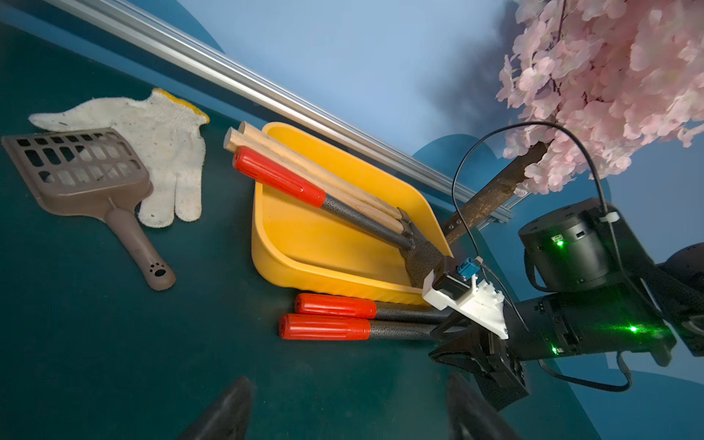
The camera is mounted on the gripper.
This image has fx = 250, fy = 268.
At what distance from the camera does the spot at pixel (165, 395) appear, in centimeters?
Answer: Maybe 19.4 cm.
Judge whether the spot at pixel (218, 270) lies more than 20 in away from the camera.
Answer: Nope.
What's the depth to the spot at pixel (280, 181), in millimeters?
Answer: Maybe 276 mm.
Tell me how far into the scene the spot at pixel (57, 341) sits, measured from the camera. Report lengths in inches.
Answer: 7.0 in from the camera.
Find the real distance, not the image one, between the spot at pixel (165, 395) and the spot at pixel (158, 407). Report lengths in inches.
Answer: I'd say 0.3 in.
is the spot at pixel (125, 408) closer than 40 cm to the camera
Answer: Yep.
